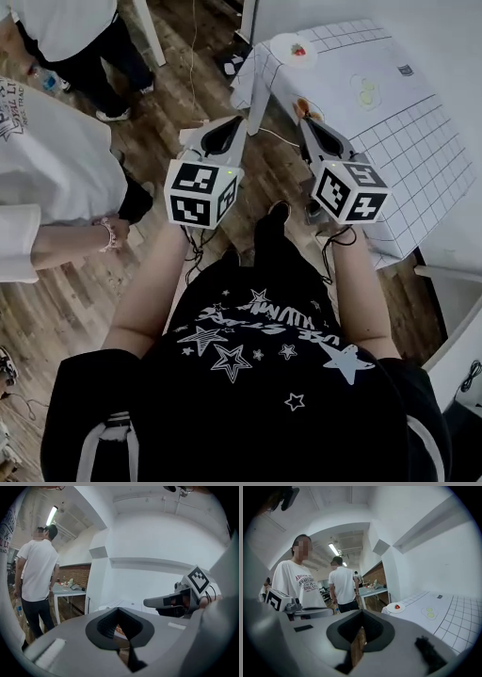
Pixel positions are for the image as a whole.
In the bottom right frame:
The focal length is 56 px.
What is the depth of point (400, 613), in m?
0.312
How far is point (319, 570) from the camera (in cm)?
447.6
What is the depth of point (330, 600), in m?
3.887
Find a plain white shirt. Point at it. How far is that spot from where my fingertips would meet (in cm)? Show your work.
Where the fingertips would meet: at (360, 608), depth ~ 10.7 cm
Plain white shirt: at (342, 584), depth ~ 90.7 cm
Forward = object depth - fingertip depth = 90.7 - 10.7 = 80.0 cm
Right of the fingertips ~ -34.9 cm
Down from the fingertips ~ -0.7 cm
Total distance = sqrt(forward**2 + right**2 + down**2) = sqrt(80.0**2 + (-34.9)**2 + (-0.7)**2) = 87.3 cm
